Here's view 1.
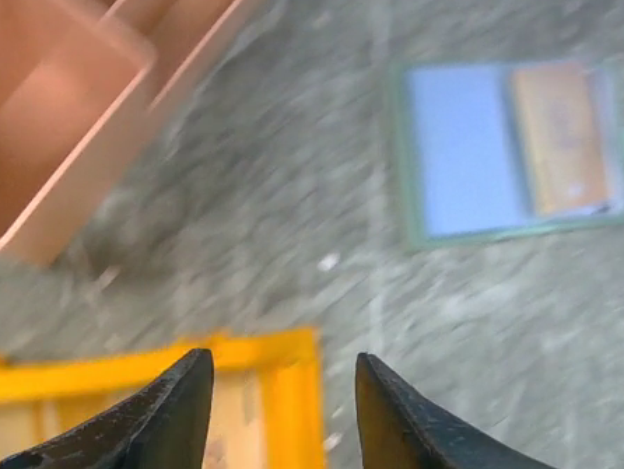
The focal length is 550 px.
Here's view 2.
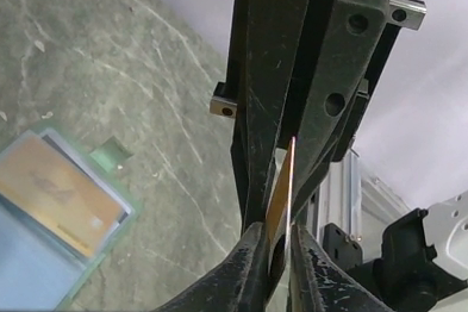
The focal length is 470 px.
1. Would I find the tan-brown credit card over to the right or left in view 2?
left
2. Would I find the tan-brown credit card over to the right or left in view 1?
right
